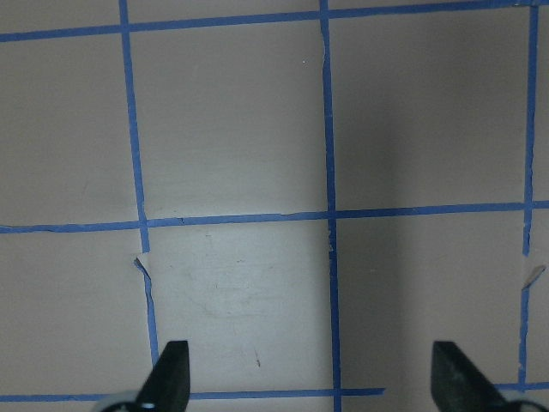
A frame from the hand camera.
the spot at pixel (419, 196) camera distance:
49.3 cm.
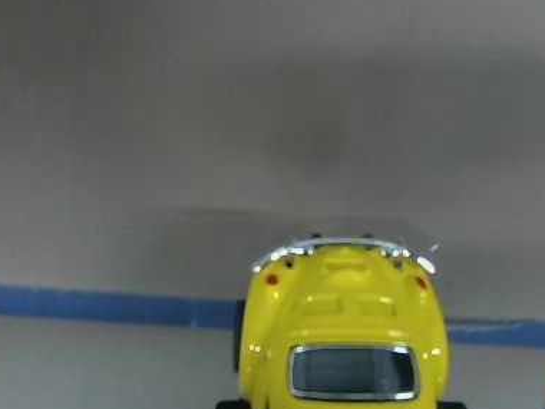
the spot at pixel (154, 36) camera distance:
16.5 cm.
